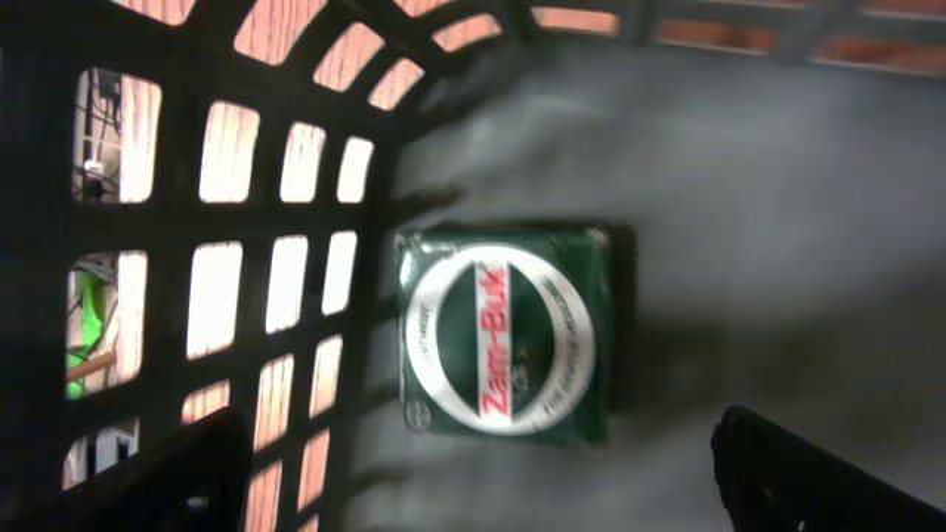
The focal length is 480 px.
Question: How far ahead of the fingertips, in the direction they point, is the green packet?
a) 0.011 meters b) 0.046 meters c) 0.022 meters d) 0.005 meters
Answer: b

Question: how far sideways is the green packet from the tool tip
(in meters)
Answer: 0.010 meters right

